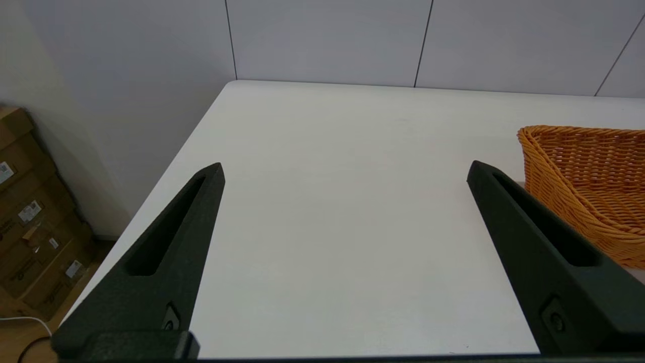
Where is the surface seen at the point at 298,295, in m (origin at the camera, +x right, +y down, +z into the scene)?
(-0.028, 0.106, 0.315)

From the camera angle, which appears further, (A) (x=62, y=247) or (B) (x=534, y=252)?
(A) (x=62, y=247)

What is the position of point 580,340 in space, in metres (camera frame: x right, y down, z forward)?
(0.054, 0.033, 0.069)

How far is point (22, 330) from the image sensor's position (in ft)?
2.88

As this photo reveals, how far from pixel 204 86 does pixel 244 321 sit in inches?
21.77

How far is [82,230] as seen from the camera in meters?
1.01

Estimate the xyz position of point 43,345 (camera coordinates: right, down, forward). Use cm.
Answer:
(-75.5, 42.3, 85.8)

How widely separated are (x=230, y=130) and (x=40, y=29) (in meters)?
0.47

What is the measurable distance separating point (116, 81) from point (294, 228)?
587 mm

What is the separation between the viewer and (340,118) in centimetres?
57.2

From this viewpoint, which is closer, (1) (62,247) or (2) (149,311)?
(2) (149,311)

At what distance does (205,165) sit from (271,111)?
0.18 meters

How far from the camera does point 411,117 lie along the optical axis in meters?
0.59

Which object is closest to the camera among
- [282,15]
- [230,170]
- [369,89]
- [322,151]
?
[230,170]

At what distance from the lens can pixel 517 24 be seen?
59.9 cm

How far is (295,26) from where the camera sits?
0.61 m

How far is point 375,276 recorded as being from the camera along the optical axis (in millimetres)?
336

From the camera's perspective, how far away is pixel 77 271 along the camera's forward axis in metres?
1.01

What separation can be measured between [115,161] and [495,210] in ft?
3.14

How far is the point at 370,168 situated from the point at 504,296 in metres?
0.23

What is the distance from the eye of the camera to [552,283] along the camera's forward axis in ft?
0.26

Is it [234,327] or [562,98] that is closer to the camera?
[234,327]

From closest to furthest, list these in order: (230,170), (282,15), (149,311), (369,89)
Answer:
(149,311) → (230,170) → (282,15) → (369,89)
